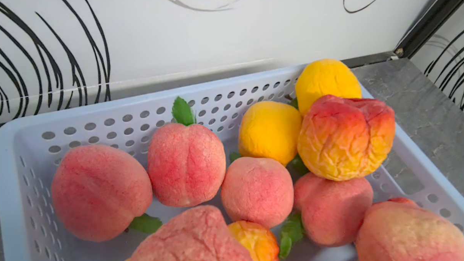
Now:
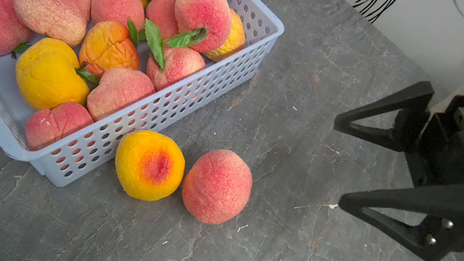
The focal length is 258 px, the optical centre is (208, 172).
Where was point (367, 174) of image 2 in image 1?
out of view
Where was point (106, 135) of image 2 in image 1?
out of view
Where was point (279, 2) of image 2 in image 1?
[438, 165]
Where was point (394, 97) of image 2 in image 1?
out of view
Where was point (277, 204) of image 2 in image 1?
out of view
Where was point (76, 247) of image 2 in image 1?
out of view
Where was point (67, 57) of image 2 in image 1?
out of view
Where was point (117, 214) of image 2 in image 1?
out of view
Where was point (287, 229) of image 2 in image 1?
out of view
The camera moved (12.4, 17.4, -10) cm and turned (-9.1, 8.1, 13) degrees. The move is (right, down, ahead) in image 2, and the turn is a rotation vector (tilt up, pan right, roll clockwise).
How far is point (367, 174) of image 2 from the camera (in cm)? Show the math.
In image 1: out of view, so can't triangulate
Depth ≈ 38.3 cm
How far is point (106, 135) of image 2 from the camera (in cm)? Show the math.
In image 1: out of view, so can't triangulate
Depth ≈ 24.7 cm
